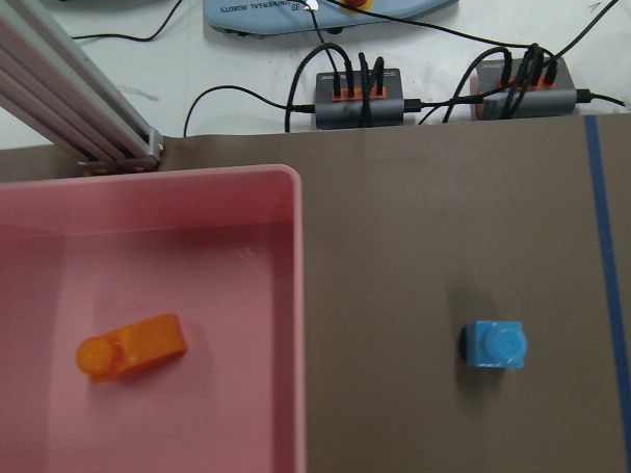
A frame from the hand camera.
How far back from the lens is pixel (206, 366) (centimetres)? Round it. 38 cm.
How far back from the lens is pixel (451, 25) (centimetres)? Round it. 56 cm.
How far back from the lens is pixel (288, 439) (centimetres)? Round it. 36 cm.
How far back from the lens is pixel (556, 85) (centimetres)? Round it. 49 cm.
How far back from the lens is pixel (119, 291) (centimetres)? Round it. 40 cm.
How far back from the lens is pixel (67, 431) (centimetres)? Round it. 38 cm.
